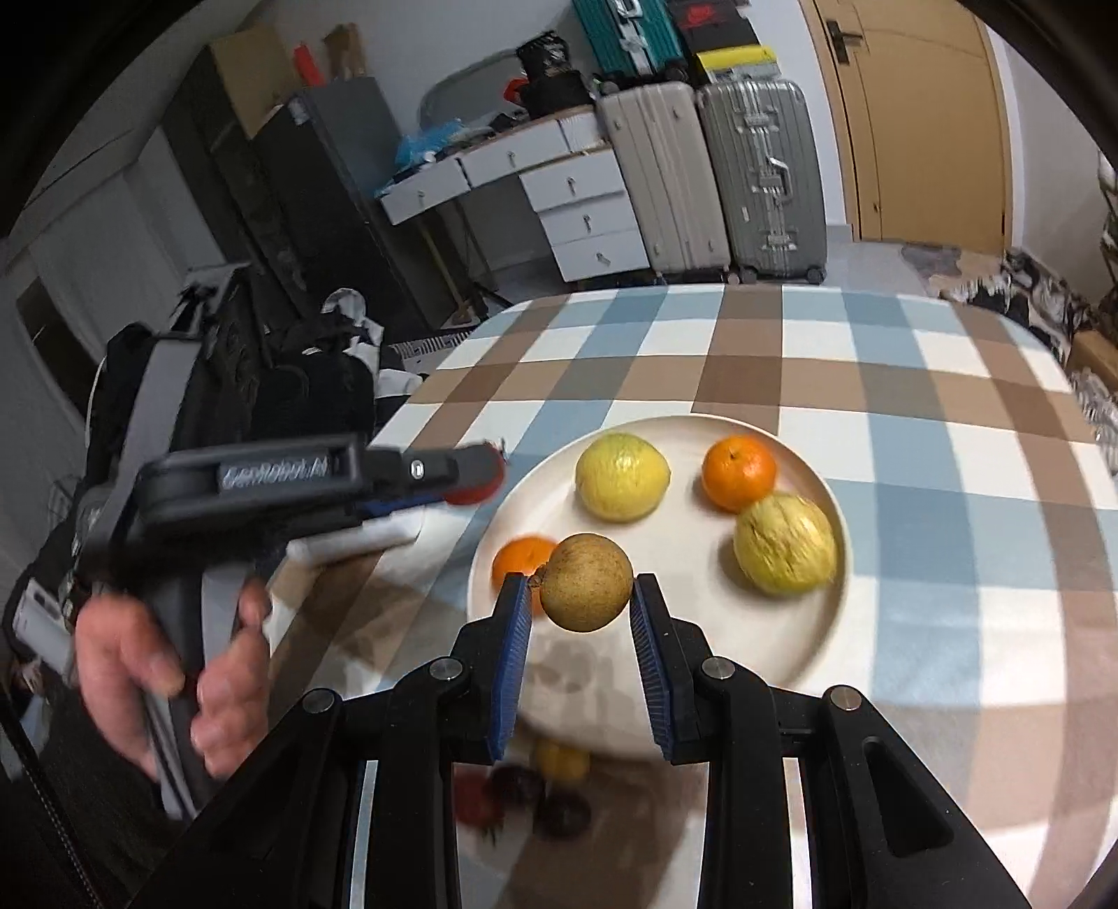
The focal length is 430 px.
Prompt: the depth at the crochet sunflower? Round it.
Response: I don't see a crochet sunflower.

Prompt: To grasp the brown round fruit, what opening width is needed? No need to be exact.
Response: 28 mm.

